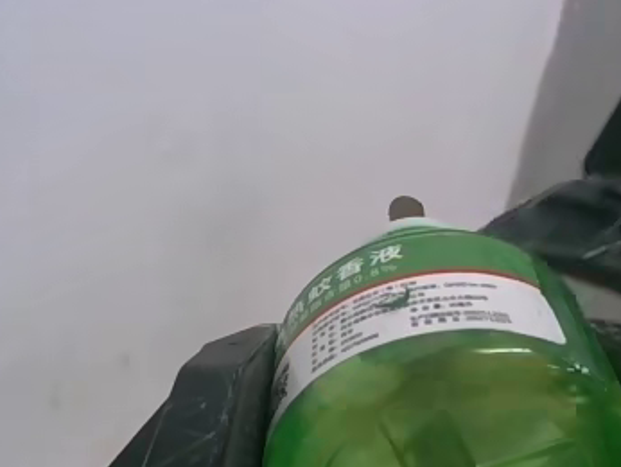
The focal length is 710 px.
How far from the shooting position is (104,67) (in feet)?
0.922

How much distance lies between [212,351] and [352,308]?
0.062 feet

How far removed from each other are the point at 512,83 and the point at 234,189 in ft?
1.235

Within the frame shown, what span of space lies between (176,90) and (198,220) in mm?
66

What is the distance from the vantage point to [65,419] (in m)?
0.309

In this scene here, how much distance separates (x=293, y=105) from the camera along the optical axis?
0.393 metres

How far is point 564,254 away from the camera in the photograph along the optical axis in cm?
11.7

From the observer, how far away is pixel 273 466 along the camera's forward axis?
7.6cm

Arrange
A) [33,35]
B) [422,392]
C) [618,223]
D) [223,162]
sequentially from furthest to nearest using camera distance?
1. [223,162]
2. [33,35]
3. [618,223]
4. [422,392]

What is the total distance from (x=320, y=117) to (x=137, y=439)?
1.170 ft

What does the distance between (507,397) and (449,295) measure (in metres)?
0.013

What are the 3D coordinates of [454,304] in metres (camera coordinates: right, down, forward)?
(0.015, 0.008, 0.075)

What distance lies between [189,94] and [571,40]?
0.462 metres

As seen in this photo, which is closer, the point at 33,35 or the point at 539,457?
the point at 539,457

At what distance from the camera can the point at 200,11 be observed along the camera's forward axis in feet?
1.042

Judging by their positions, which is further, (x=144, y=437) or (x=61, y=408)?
(x=61, y=408)

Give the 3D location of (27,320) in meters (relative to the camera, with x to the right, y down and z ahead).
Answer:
(-0.108, 0.034, 0.279)

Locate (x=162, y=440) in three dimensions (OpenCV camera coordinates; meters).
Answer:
(-0.015, 0.020, 0.070)

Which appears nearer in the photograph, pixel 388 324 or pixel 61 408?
pixel 388 324

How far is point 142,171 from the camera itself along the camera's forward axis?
0.312 metres

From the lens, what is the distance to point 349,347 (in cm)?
7.4

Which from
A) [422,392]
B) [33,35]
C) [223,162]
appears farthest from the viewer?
[223,162]

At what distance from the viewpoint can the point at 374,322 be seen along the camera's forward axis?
0.076 m
